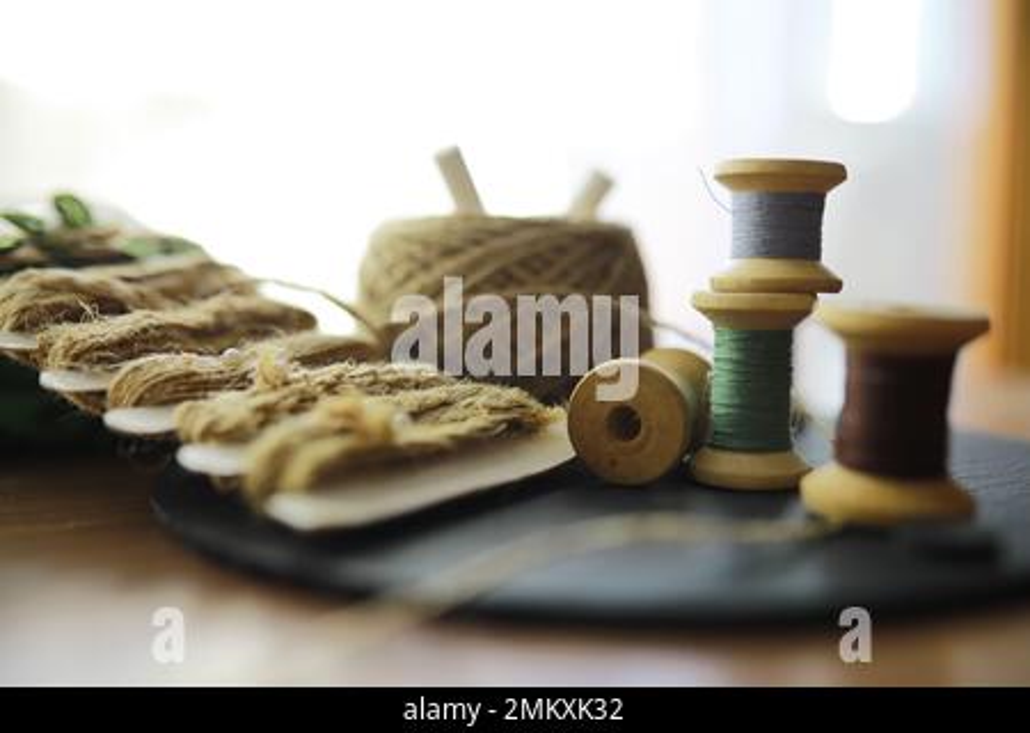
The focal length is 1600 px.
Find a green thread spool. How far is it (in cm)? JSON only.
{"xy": [751, 390], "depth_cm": 38.1}
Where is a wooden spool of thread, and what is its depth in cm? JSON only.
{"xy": [893, 418], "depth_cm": 32.5}
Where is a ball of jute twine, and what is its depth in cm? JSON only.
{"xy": [504, 278], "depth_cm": 46.1}
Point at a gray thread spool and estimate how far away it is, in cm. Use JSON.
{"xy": [777, 225], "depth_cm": 38.0}
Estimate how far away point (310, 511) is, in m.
0.31
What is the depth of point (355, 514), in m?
0.32
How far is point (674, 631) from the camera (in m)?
0.29
